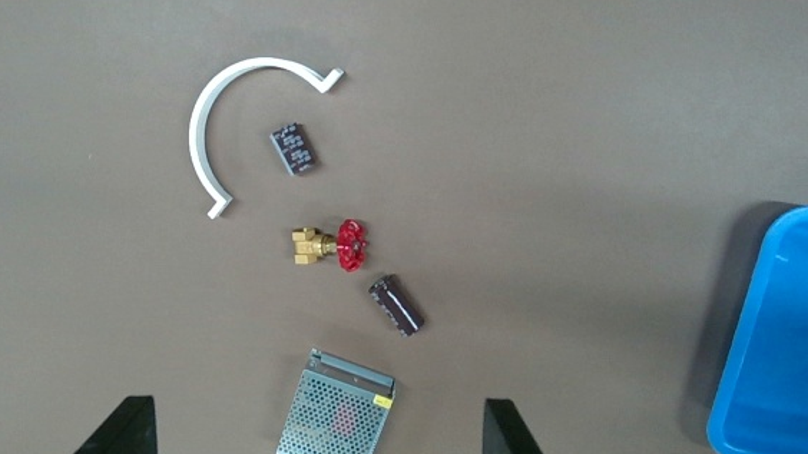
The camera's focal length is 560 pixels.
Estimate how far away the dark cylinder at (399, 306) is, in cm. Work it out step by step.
Physical size ≈ 6.7 cm
Opposite edges: (379, 280), (419, 330)
Apparent size = √((419 - 379)² + (330 - 280)²) = 64 px
Depth = focal length × physical size / apparent size = 560 × 6.7 / 64 = 58.6 cm
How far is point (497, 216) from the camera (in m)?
0.564
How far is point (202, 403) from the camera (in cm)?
64.2
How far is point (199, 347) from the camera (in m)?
0.629
